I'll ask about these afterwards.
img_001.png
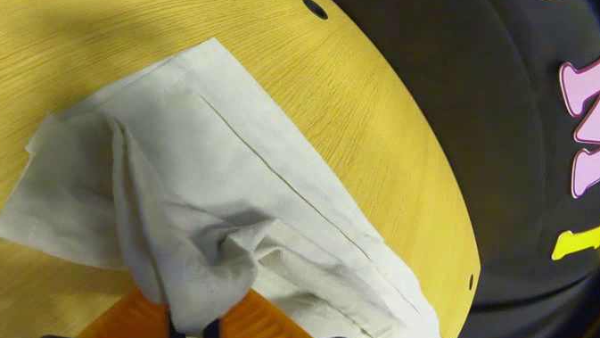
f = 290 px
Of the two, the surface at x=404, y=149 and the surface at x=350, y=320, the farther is the surface at x=404, y=149.
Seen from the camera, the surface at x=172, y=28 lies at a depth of 190 mm.
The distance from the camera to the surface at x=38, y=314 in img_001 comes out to 80 mm.
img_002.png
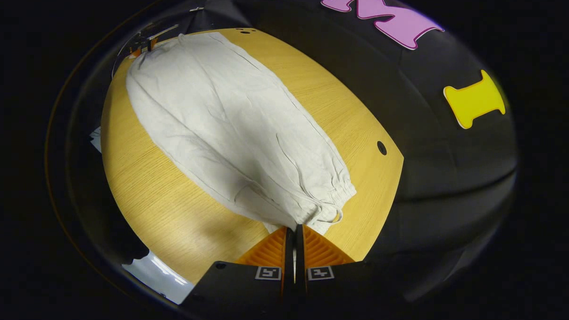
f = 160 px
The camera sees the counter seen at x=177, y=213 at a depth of 156 mm.
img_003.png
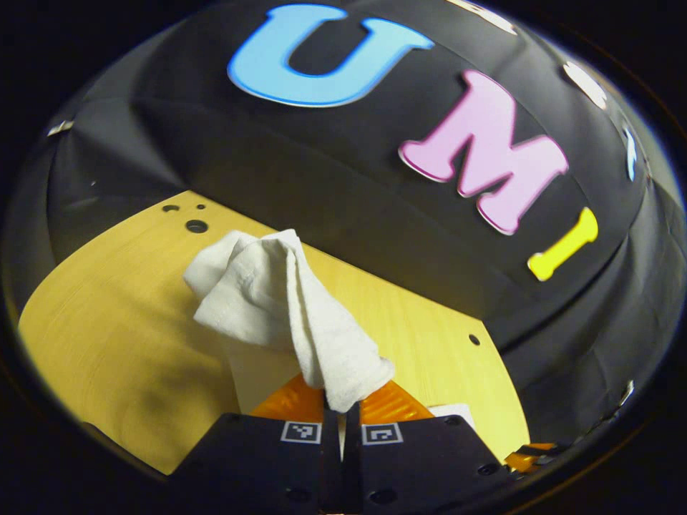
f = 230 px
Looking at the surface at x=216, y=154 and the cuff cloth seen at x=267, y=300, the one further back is the surface at x=216, y=154.
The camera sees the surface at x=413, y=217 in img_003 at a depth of 424 mm.
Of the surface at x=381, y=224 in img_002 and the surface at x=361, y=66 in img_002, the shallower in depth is the surface at x=381, y=224 in img_002.
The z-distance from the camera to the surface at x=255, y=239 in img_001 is 167 mm.
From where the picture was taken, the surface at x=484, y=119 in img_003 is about 248 mm away.
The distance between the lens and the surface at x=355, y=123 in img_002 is 437 mm.
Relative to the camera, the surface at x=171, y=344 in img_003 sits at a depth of 220 mm.
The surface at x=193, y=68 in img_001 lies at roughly 187 mm from the camera.
